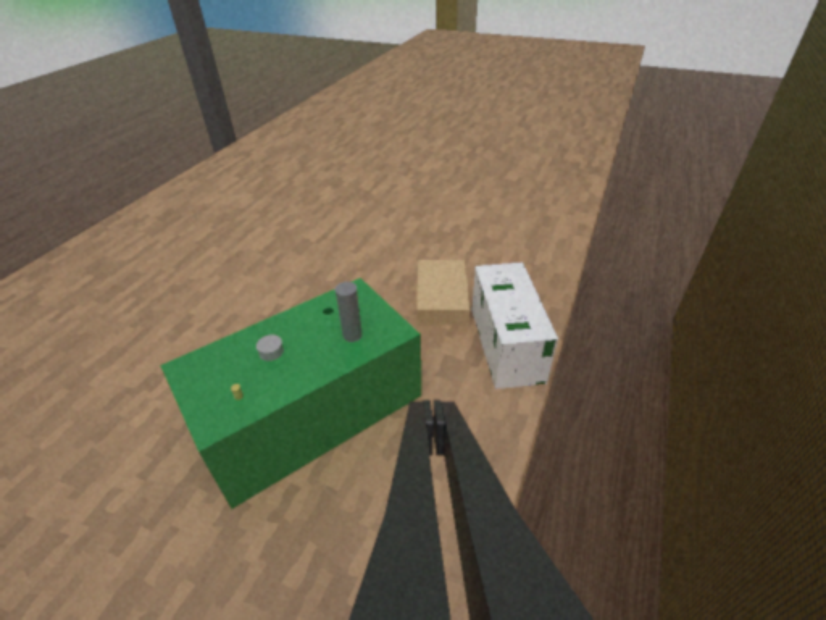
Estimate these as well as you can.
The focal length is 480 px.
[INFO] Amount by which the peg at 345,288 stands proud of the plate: 5 centimetres
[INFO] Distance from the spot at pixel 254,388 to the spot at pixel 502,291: 22 centimetres
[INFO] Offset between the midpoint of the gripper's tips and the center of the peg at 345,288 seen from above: 18 centimetres
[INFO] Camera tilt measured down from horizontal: 42 deg
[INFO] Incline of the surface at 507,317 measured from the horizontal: 0 deg
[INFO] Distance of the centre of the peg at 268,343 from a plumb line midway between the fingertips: 19 centimetres
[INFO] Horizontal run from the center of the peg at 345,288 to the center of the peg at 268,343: 6 centimetres
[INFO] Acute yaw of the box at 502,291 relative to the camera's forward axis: 5 deg
